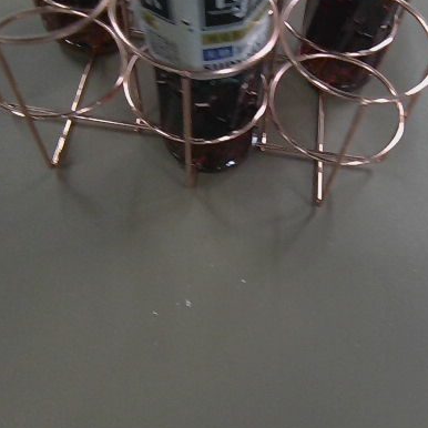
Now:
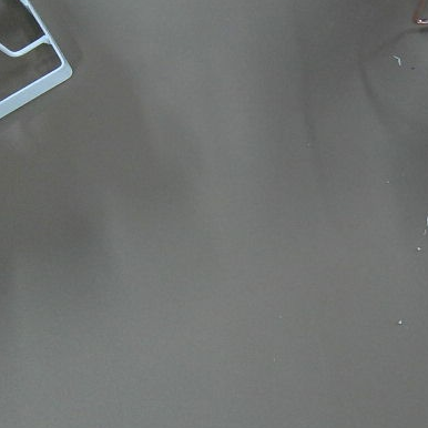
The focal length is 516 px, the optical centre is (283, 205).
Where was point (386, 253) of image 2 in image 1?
out of view
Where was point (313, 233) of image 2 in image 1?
out of view
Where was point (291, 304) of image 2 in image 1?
out of view
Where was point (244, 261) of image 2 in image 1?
out of view
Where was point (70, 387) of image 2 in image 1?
out of view
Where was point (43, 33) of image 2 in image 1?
out of view
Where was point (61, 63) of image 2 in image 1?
out of view
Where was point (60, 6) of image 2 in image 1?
out of view
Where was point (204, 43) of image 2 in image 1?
out of view
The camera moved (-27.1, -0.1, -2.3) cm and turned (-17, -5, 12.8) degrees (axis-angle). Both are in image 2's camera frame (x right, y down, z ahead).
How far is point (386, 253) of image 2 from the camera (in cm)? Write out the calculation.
Same point in image 1: out of view, so can't triangulate
Depth by eye ≈ 33.2 cm
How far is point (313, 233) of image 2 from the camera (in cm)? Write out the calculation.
Same point in image 1: out of view, so can't triangulate
Depth by eye ≈ 33.5 cm
